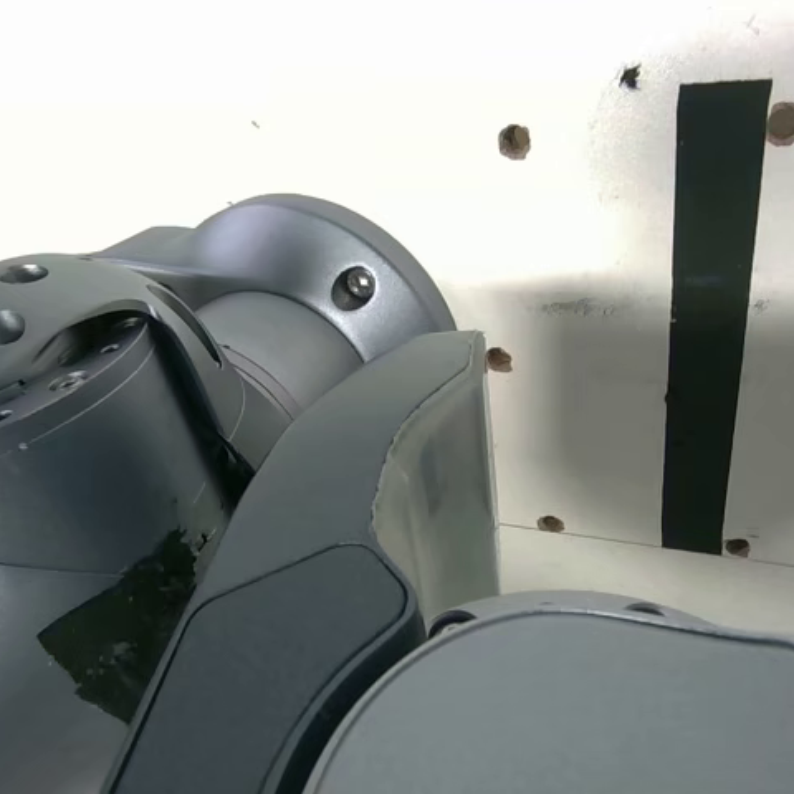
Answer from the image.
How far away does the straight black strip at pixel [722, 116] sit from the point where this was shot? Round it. ~6 inches
